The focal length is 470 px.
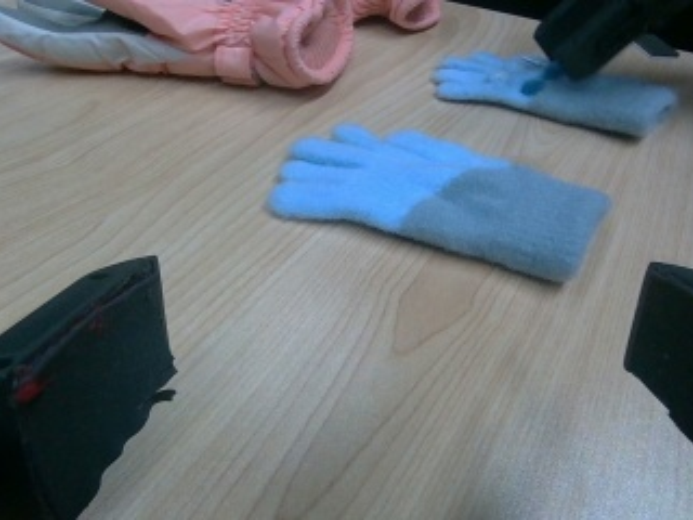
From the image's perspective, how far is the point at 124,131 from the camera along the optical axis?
24.1 centimetres

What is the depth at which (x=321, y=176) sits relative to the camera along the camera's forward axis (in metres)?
0.20

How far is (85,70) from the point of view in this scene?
296 millimetres

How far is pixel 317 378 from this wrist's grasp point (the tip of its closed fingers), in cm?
4.4

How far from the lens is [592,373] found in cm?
14.3

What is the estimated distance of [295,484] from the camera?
0.381 ft

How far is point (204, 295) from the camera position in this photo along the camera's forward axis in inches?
6.33

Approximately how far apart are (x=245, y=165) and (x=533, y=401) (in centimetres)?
15.8

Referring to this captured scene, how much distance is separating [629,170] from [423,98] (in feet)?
0.39

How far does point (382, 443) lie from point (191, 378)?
58 mm

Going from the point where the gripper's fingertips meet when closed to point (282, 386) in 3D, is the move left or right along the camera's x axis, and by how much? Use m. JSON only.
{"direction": "left", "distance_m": 0.030}

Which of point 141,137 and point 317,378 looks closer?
point 317,378

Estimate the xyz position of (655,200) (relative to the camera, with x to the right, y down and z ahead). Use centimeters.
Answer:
(14.2, -2.7, 21.2)

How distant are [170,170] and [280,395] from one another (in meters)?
0.13

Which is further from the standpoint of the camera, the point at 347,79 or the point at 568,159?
the point at 347,79

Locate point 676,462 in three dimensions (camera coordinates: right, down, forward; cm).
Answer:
(8.8, 5.4, 12.3)

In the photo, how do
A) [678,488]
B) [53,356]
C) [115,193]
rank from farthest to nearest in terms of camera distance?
[115,193]
[678,488]
[53,356]

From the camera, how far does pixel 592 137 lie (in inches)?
9.94

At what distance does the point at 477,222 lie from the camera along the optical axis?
0.566 ft

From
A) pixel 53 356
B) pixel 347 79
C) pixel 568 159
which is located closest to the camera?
pixel 53 356

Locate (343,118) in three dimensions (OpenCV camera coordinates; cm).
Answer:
(-0.2, -7.8, 25.8)

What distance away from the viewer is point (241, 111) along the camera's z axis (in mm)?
260

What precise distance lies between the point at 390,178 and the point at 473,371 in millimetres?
86

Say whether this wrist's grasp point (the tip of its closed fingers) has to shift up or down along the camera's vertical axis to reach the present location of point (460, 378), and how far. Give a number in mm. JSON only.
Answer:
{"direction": "down", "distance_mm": 29}

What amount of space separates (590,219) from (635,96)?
0.421ft

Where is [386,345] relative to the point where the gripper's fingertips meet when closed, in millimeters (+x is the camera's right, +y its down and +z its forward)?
(1, 20, 35)

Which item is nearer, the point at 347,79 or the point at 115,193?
the point at 115,193
